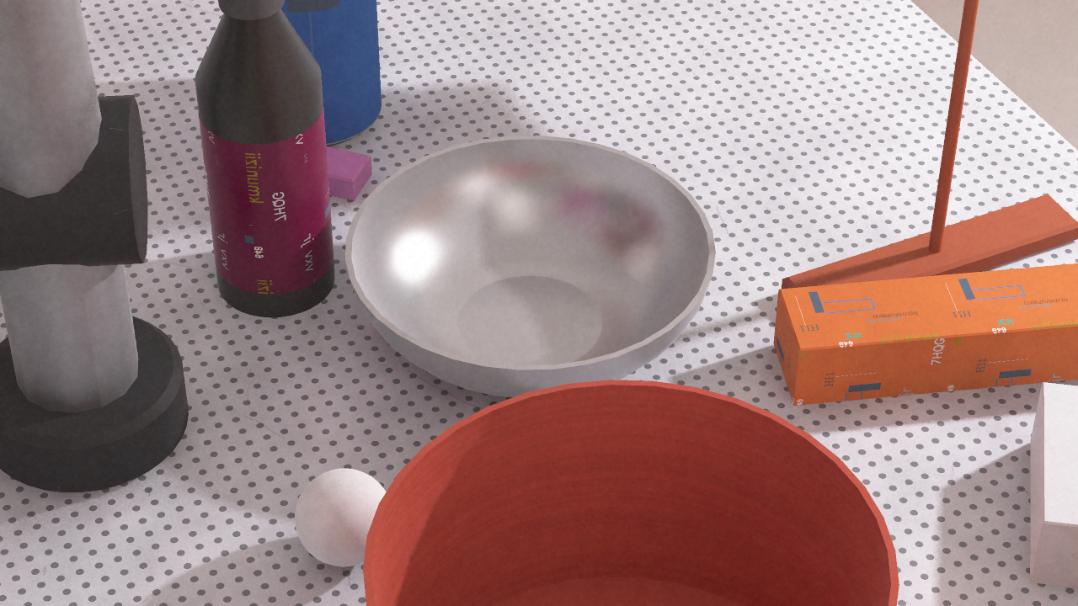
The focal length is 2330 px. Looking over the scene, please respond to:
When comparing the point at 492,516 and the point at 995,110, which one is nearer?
the point at 492,516

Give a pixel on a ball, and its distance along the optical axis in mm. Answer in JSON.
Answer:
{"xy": [338, 515], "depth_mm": 996}

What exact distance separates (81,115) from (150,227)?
262mm

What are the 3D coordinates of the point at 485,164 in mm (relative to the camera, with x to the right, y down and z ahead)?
(-27, -70, 1179)

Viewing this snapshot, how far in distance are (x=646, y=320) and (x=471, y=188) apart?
0.118 metres

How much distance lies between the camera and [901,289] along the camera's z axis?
1113 mm

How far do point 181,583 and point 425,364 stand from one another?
0.149m

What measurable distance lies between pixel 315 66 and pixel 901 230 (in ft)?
1.060

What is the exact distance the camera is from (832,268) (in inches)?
45.78

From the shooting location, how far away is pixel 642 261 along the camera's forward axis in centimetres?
116.0

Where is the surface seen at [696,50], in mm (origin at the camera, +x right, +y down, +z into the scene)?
(90, -144, 1328)

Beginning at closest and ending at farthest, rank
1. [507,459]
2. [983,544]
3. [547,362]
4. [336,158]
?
[507,459] < [983,544] < [547,362] < [336,158]

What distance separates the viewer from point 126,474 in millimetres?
1055

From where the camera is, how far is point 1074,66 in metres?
2.534

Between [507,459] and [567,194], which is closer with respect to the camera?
[507,459]

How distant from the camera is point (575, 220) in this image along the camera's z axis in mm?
1181

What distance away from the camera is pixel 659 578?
1012 mm

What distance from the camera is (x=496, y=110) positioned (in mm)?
1284
